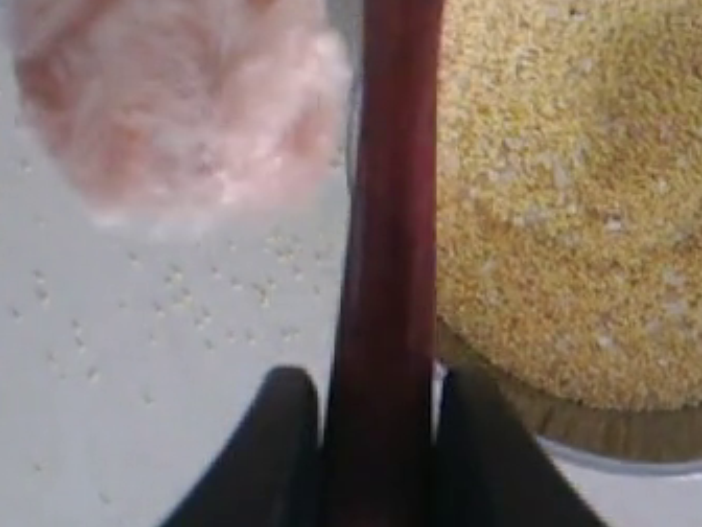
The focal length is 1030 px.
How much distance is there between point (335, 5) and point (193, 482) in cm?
13.6

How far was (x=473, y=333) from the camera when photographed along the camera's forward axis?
0.779 feet

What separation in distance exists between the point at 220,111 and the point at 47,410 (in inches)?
6.88

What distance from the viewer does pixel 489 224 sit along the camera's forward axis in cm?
23.4

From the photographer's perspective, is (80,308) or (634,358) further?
(80,308)

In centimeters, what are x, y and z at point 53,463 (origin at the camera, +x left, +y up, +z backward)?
(8.1, -5.4, -29.1)

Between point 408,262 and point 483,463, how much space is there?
22mm

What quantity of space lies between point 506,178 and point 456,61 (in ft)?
0.10

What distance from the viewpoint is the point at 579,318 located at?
0.24 metres

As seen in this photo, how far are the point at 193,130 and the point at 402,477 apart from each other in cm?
5.7

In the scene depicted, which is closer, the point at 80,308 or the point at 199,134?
the point at 199,134

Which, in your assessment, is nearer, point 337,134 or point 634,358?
point 337,134

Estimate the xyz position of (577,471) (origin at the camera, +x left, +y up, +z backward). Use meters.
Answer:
(-0.063, -0.058, -0.293)

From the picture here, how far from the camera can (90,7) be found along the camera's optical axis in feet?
0.46

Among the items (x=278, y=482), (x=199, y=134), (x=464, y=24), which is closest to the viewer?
(x=278, y=482)

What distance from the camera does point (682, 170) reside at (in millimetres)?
236

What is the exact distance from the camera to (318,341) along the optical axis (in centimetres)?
28.4

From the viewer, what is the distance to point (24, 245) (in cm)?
27.6

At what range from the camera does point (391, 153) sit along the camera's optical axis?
10.6 cm

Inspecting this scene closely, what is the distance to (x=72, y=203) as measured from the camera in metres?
0.27

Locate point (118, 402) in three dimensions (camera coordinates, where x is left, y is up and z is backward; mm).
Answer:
(63, -37, -287)

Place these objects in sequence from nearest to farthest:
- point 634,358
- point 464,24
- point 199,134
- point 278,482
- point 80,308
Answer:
1. point 278,482
2. point 199,134
3. point 464,24
4. point 634,358
5. point 80,308

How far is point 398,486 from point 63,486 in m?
0.21
